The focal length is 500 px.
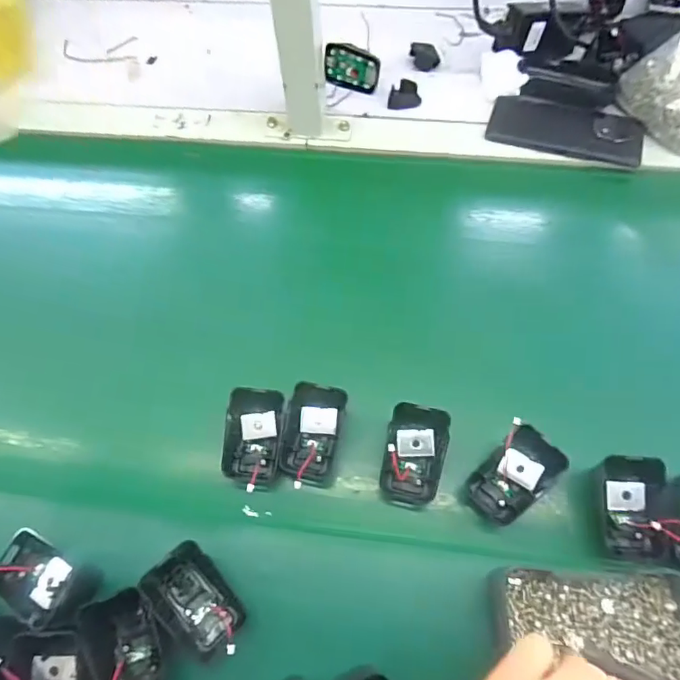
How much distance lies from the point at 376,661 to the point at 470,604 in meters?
0.085

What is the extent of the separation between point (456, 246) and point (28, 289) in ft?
3.875

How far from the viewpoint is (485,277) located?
2.784ft

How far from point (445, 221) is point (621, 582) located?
0.554 metres

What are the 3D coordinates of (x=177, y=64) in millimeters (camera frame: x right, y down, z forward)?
(-211, -358, 649)

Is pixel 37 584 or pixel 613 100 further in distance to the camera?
pixel 613 100

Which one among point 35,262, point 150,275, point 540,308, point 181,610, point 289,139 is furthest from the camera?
point 150,275

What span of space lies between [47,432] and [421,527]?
1400 millimetres

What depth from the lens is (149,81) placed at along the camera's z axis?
2.089 ft

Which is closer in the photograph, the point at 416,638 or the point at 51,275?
the point at 416,638

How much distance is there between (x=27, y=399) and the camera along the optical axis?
1399mm

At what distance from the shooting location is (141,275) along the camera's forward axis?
5.306 feet

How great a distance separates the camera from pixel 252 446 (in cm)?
39.6

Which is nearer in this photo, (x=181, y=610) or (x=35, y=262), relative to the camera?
(x=181, y=610)

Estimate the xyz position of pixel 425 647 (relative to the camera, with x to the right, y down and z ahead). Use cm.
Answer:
(6.6, 23.7, 38.6)

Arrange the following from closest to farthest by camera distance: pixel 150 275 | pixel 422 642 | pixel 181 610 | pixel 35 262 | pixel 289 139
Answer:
pixel 181 610 → pixel 422 642 → pixel 289 139 → pixel 35 262 → pixel 150 275

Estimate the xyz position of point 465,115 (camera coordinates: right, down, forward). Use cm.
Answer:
(14.2, -25.4, 56.6)

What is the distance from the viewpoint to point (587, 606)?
1.048 feet

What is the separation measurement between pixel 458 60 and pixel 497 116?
0.420 feet

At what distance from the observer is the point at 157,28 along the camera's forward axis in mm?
685

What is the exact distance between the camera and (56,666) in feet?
1.062

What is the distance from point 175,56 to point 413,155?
1.150 ft

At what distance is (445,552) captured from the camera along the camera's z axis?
0.403 metres
